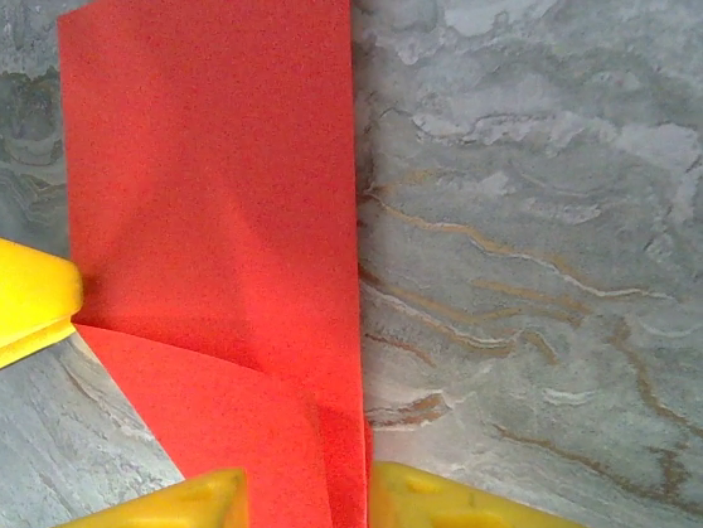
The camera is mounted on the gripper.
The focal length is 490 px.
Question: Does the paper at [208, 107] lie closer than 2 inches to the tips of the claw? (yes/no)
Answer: no

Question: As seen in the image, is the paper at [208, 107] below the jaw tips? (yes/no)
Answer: no

